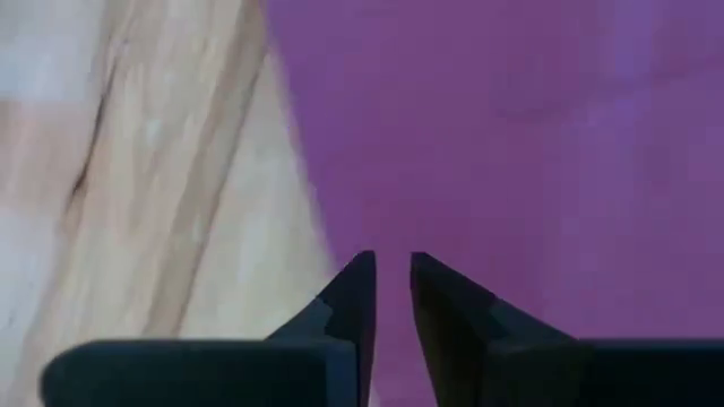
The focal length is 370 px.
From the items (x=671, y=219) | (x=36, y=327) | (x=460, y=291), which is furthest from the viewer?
(x=36, y=327)

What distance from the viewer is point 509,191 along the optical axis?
14.2 cm

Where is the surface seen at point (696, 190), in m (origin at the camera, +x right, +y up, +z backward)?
(0.124, 0.006, -0.135)

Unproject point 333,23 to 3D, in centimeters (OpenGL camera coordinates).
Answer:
(-1.3, 7.6, -15.1)

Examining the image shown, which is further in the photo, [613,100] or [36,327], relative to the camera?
[36,327]

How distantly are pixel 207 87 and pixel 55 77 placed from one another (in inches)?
2.95

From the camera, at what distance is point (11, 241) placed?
16.9 cm

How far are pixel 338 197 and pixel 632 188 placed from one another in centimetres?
11.3

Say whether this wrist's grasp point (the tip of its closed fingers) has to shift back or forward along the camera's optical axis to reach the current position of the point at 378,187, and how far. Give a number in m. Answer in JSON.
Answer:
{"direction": "forward", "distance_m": 0.039}

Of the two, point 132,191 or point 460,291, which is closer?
point 460,291

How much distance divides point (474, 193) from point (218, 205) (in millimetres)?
107

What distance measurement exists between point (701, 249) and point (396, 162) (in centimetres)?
11.8

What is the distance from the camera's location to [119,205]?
163 mm

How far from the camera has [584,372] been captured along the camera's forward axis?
0.037 m

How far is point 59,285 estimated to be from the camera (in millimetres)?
166

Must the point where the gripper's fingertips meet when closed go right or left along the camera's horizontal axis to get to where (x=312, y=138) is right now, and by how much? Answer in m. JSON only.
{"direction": "left", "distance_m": 0.032}

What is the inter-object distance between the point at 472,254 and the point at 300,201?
7.3cm

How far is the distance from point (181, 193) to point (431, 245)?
0.360 feet

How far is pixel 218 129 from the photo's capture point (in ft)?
0.517

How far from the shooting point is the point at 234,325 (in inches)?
6.13

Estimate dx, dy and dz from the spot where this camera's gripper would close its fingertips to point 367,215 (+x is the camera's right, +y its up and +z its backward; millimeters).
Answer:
(-9, 16, -39)

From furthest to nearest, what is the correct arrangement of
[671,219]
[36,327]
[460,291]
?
1. [36,327]
2. [671,219]
3. [460,291]

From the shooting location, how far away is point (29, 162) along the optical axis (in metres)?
0.168

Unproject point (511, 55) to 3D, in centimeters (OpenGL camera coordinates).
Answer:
(5.7, 5.9, -14.2)

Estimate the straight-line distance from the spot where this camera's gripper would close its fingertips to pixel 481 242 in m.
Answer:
0.049

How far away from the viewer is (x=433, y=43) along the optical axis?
146 mm

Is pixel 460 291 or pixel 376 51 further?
pixel 376 51
